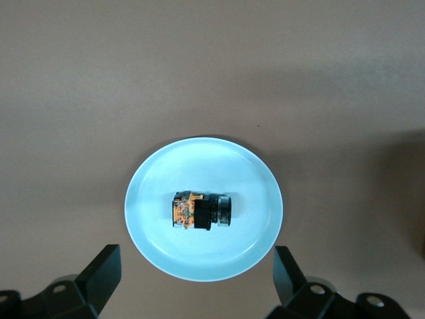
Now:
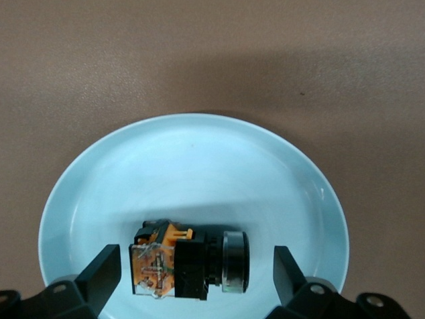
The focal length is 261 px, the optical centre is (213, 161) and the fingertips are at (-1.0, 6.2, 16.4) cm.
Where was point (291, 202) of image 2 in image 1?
[254, 182]
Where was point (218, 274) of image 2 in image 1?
[216, 216]
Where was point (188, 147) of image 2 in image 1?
[200, 153]
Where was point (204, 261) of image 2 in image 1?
[209, 209]
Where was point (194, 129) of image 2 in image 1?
[203, 144]
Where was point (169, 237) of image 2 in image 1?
[191, 198]
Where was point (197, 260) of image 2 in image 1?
[205, 209]
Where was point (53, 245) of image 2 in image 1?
[131, 204]
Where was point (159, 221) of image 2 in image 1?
[185, 192]
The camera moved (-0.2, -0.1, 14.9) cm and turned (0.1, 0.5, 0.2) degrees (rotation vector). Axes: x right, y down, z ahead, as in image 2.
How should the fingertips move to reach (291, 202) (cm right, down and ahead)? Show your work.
Same point in image 1: (254, 182)
Lens distortion: small
Corrected for the turn = (254, 182) rotated by (-0.1, -0.5, -0.2) degrees = (252, 182)
Disparity in x = 252 − 291 = -39 px
Pixels from centre = 252 − 213 = 39 px
Depth = (focal length × move right − pixels from centre × move ahead) / disparity = (261 × (-0.2) − 39 × 14.9) / (-39) = (-52.2 − 581.1) / (-39) = -633.3 / (-39) = 16.2 cm
Right of the camera = (x − centre x) × depth / focal length = (291 − 213) × 16.2 / 261 = 4.8 cm
Down from the camera = (y − centre y) × depth / focal length = (202 − 161) × 16.2 / 261 = 2.5 cm
Offset = (right, down, depth) − fingertips = (4.8, 2.5, 16.2) − (-1.0, 6.2, 16.4) = (5.8, -3.7, -0.2) cm
Between the fingers? no
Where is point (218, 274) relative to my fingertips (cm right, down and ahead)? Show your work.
Same point in image 1: (216, 216)
Lens distortion: small
Corrected for the turn = (216, 216) rotated by (-0.1, -0.5, -0.2) degrees = (214, 216)
Disparity in y = 216 − 274 = -58 px
Pixels from centre = 216 − 161 = 55 px
Depth = (focal length × move down − pixels from centre × move ahead) / disparity = (261 × (-0.1) − 55 × 14.9) / (-58) = (-26.1 − 819.5) / (-58) = -845.6 / (-58) = 14.6 cm
Right of the camera = (x − centre x) × depth / focal length = (218 − 213) × 14.6 / 261 = 0.3 cm
Down from the camera = (y − centre y) × depth / focal length = (274 − 161) × 14.6 / 261 = 6.3 cm
Offset = (right, down, depth) − fingertips = (0.3, 6.3, 14.6) − (-1.0, 6.2, 16.4) = (1.3, 0.1, -1.8) cm
Between the fingers? yes
